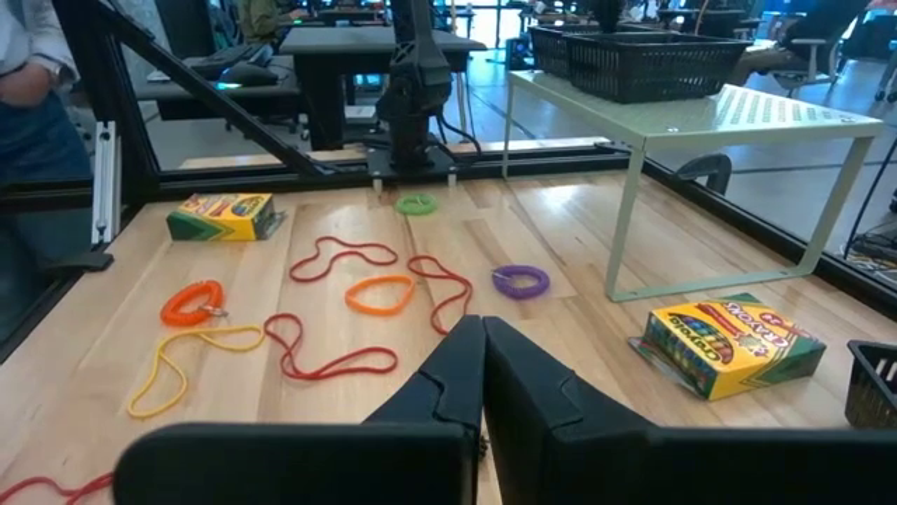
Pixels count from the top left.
> How wide do my fingers need to spread to hold the yellow-and-green crayon box @ [739, 349] in centimetres? No need to be exact.
10
> Which of these is closer to the viewer: the yellow-and-green crayon box @ [739, 349] or the purple coil?
yellow-and-green crayon box
